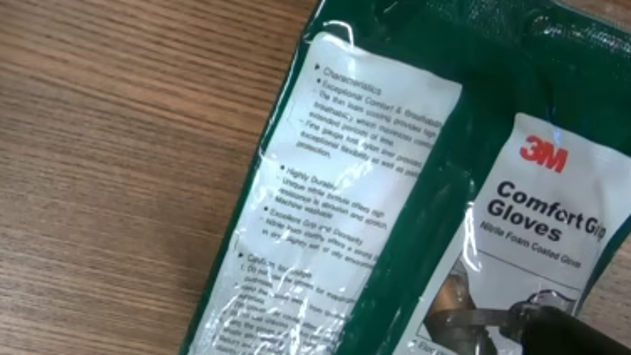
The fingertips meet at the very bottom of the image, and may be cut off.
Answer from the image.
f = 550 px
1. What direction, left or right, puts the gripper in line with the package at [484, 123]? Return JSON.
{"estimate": "right"}
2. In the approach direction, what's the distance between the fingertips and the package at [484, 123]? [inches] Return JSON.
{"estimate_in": 3.6}
